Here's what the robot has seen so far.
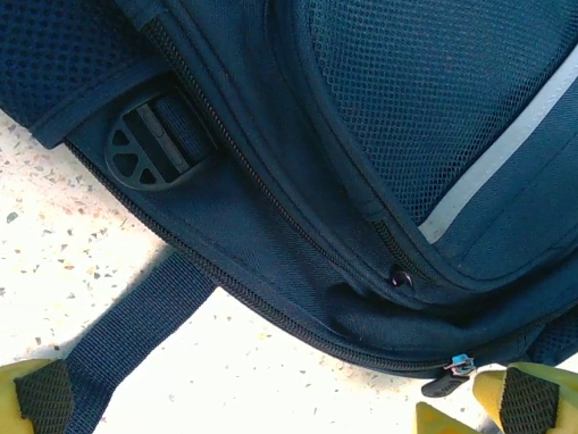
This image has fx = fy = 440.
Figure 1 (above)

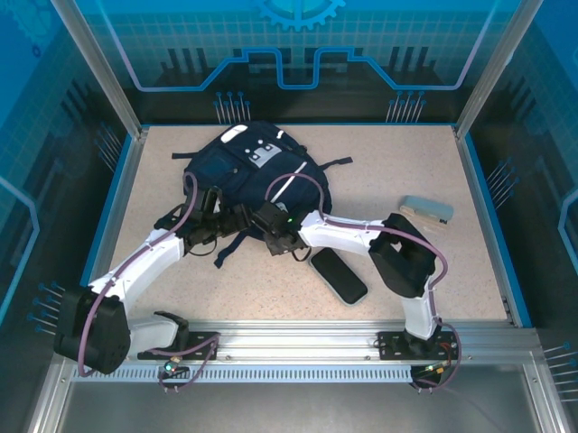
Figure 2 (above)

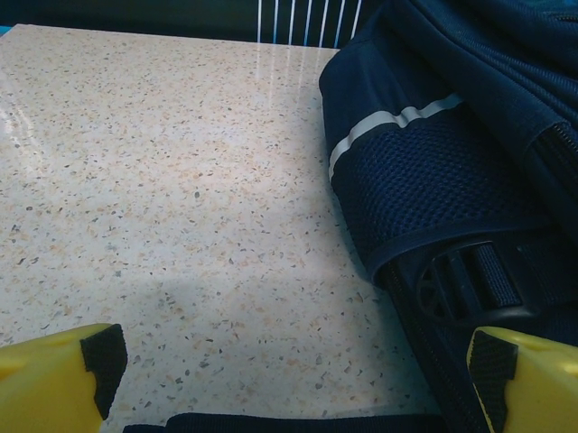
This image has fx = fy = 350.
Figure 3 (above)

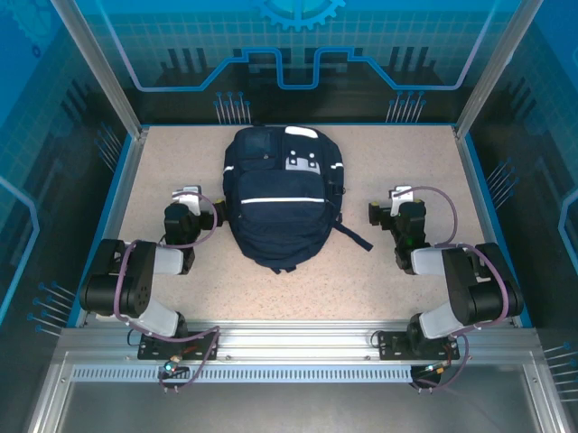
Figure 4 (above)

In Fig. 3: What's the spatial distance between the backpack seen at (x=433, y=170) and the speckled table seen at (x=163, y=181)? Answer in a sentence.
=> Between the backpack seen at (x=433, y=170) and the speckled table seen at (x=163, y=181), the distance is 6.6 inches.
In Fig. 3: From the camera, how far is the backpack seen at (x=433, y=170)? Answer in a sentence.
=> Seen from the camera, the backpack seen at (x=433, y=170) lies at a depth of 6.5 inches.
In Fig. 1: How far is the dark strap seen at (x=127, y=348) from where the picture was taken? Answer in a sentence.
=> Measured from the camera, the dark strap seen at (x=127, y=348) is 6.8 inches away.
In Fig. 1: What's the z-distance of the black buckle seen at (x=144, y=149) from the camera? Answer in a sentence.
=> The image puts the black buckle seen at (x=144, y=149) at a depth of 5.7 inches.
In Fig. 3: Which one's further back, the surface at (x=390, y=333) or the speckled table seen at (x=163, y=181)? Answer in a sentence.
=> Of the two, the surface at (x=390, y=333) and the speckled table seen at (x=163, y=181), the farther is the speckled table seen at (x=163, y=181).
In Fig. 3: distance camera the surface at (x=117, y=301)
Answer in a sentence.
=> The estimated depth of the surface at (x=117, y=301) from the camera is 6.9 inches.
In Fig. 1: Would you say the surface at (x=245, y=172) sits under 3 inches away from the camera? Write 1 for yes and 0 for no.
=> 0
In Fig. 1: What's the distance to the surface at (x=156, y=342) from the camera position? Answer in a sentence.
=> In camera coordinates, the surface at (x=156, y=342) has a depth of 7.0 inches.
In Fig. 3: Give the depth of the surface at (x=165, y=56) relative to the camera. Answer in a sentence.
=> By my estimate, the surface at (x=165, y=56) is 13.9 inches from the camera.
